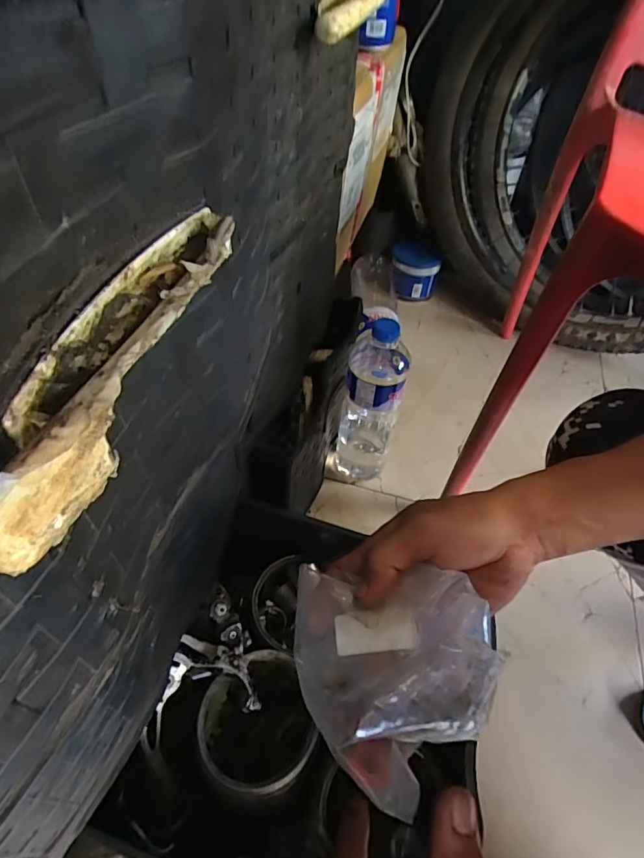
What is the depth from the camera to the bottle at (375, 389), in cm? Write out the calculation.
Opposite edges: (391, 317), (350, 483)
True size across the view ≈ 23.2 cm
Size in pixels = √((391 - 350)² + (483 - 317)²) = 171 px
Focal length ≈ 490 px
Depth = focal length · true size / size in pixels = 490 · 23.2 / 171 = 66.5 cm
